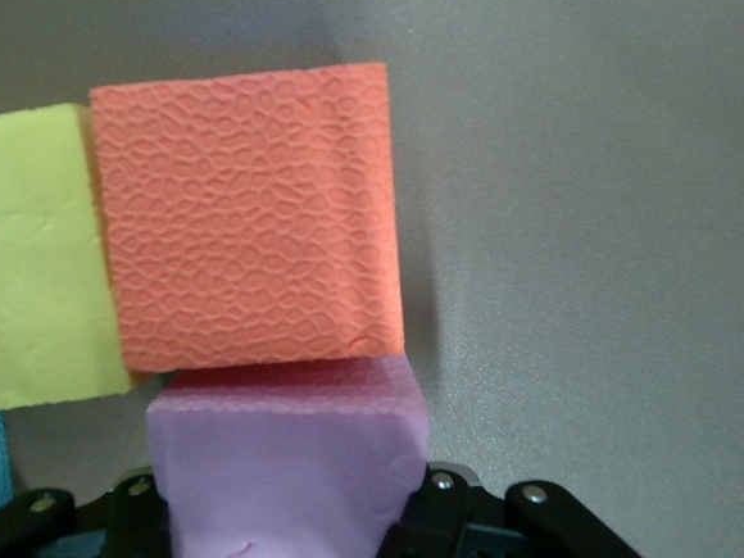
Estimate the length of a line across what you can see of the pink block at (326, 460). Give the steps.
Actual span: about 5.8 cm
Edges: (154, 473), (428, 453)
Apparent span = sqrt((428 - 154)^2 + (473 - 453)^2) = 275 px
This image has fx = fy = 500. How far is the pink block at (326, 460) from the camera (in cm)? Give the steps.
Depth = focal length * actual span / apparent span = 500 * 5.8 / 275 = 10.5 cm
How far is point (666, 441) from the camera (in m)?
0.17
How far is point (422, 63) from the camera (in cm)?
15.7
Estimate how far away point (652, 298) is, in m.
0.16
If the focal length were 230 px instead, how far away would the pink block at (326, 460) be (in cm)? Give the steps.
Depth = focal length * actual span / apparent span = 230 * 5.8 / 275 = 4.9 cm
